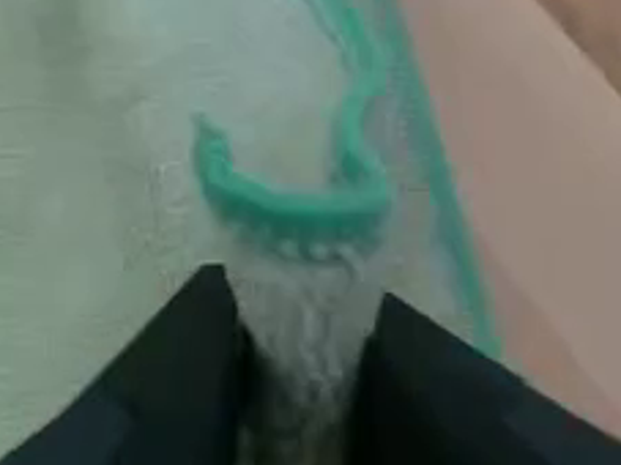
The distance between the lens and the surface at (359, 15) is 19 cm.
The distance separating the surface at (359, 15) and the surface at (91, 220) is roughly 7 cm.
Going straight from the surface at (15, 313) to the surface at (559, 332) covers 10 cm.
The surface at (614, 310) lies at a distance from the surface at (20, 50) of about 13 cm.
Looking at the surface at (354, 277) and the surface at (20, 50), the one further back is the surface at (20, 50).
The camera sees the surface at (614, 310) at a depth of 18 cm.
